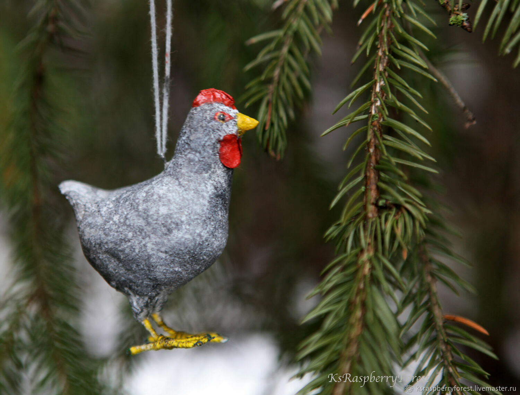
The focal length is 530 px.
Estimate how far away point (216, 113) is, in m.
0.174
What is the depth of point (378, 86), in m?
0.151
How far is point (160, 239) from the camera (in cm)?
16.6
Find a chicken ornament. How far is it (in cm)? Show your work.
Position in the image: (165, 218)
Edges: (130, 351), (225, 93)
Size in the image = √((225 − 130)² + (351 − 93)²) = 275 px
Actual size ≈ 9.0 cm
Distance = focal length × actual size ÷ size in the image = 530 × 9.0 ÷ 275 = 17.3 cm
